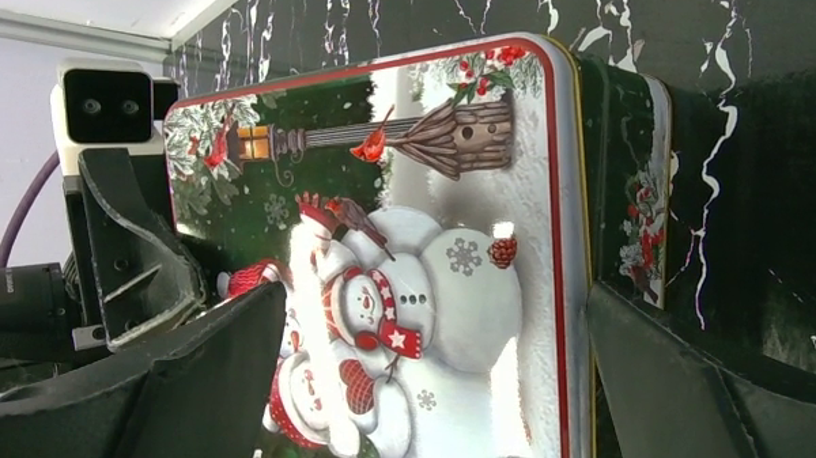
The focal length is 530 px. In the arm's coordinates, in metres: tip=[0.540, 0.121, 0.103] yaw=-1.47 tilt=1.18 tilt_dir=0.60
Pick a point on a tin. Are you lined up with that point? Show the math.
Tin: at (639, 205)
Where the gripper would land, going straight down: (450, 293)
Gap right in the picture ≈ 0.035 m
Gap up in the picture ≈ 0.025 m
Picture right, in the arm's axes = (cos(yaw), sin(yaw)) = (cos(-1.47), sin(-1.47)) = (0.101, -0.995)
Picture up, in the arm's axes = (-sin(yaw), cos(yaw)) = (0.995, 0.101)
Move = gap right × picture right + gap up × picture up = 0.035 × (0.101, -0.995) + 0.025 × (0.995, 0.101) = (0.028, -0.032) m
Goal = tip + move = (0.540, 0.121) + (0.028, -0.032) = (0.568, 0.089) m
Distance to move = √(0.028² + (-0.032)²) = 0.043 m
Lined up (within 0.02 m)? 0.043 ≥ 0.02, so no
